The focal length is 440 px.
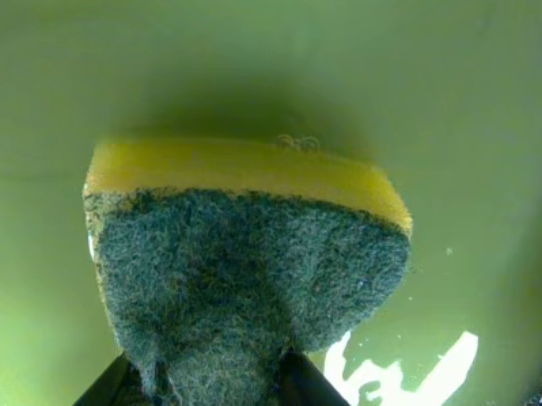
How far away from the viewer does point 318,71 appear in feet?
0.280

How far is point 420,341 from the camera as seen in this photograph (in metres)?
0.112

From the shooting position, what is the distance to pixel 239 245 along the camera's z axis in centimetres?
7.1

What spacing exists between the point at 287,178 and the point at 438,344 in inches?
2.61

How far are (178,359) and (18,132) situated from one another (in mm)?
54

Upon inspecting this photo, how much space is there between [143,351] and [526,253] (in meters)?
0.086

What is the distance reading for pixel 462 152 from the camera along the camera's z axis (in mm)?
95

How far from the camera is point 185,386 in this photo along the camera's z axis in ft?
0.253

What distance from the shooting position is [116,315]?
0.241 feet

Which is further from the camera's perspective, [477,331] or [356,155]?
[477,331]

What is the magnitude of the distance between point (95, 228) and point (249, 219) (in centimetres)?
2.4

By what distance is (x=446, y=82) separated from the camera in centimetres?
8.9

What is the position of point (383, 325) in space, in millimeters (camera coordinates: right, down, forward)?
(27, 29, 109)

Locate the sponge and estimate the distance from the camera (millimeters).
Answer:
[249, 247], 71 millimeters

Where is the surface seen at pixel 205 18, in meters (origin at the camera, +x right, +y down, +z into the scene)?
(-0.012, -0.033, 0.079)

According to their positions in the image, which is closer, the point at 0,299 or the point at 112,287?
the point at 112,287

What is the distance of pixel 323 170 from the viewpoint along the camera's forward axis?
8.1 cm

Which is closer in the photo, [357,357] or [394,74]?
[394,74]
